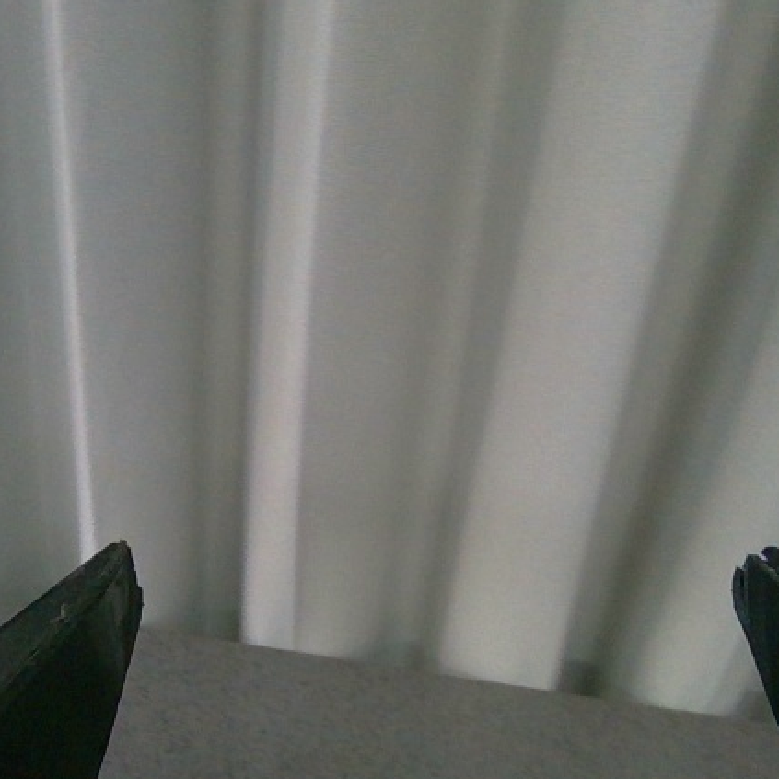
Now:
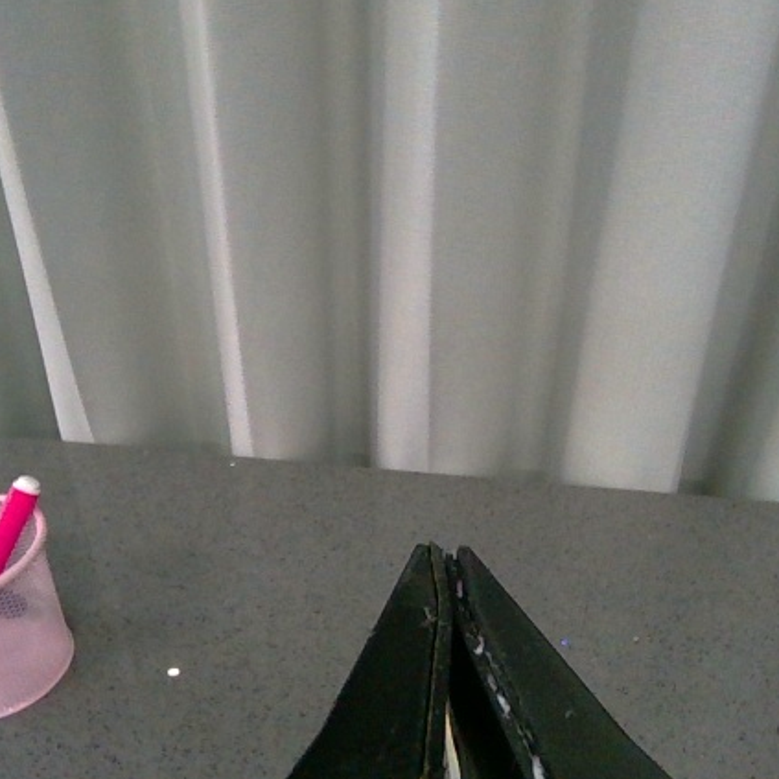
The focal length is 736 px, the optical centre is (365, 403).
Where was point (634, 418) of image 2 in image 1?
[512, 611]
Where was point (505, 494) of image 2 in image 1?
[373, 683]
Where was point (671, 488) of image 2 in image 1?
[550, 685]
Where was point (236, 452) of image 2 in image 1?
hidden
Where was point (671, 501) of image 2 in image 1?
[547, 702]
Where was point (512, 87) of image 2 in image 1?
[396, 271]
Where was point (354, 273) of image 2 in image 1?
[227, 434]
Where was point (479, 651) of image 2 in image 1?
on the gripper
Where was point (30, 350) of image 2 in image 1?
out of view
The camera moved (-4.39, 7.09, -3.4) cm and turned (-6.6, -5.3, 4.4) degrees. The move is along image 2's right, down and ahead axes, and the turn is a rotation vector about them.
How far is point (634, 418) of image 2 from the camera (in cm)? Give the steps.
Match in image 1: (512, 611)
Lens distortion: small
Without the rotation = (512, 611) rotated by (6.6, 5.3, -4.4) degrees = (592, 511)
Disparity in y = 511 - 418 = 93 px
Pixels from centre = 511 - 403 = 108 px
Depth = (focal length × move down - pixels from centre × move ahead) / disparity = (736 × 7.09 - 108 × (-3.4)) / 93 = (5218.24 - (-367.2)) / 93 = 5585.44 / 93 = 60.1 cm
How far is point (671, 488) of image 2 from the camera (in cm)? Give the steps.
Match in image 1: (550, 685)
Lens distortion: small
Without the rotation = (550, 685) rotated by (6.6, 5.3, -4.4) degrees = (634, 581)
Disparity in y = 581 - 488 = 93 px
Pixels from centre = 581 - 403 = 178 px
Depth = (focal length × move down - pixels from centre × move ahead) / disparity = (736 × 7.09 - 178 × (-3.4)) / 93 = (5218.24 - (-605.2)) / 93 = 5823.44 / 93 = 62.6 cm
